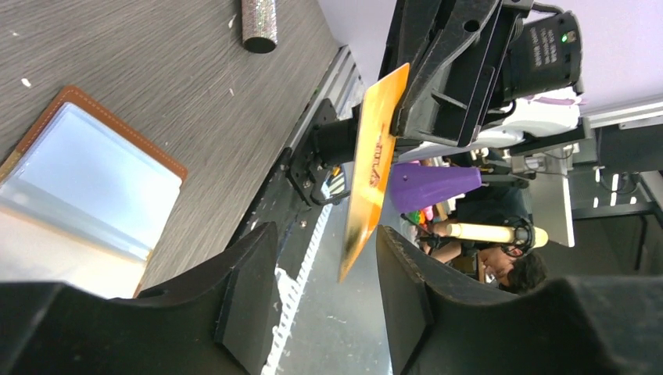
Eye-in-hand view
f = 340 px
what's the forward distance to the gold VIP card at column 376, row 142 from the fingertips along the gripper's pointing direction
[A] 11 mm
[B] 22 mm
[B]
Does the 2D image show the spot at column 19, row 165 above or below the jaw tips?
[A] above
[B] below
[A]
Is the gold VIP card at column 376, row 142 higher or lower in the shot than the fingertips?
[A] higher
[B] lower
[A]
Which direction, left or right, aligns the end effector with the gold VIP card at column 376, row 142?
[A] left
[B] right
[B]
